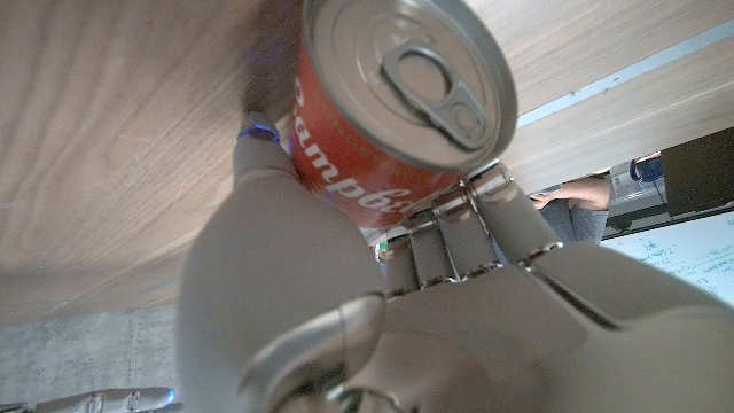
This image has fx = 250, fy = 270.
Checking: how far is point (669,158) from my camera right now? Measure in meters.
About 0.582m.
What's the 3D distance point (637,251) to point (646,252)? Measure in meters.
My estimate is 0.036m.
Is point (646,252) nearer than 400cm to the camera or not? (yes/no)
yes
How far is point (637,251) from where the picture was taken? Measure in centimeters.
146.9cm.
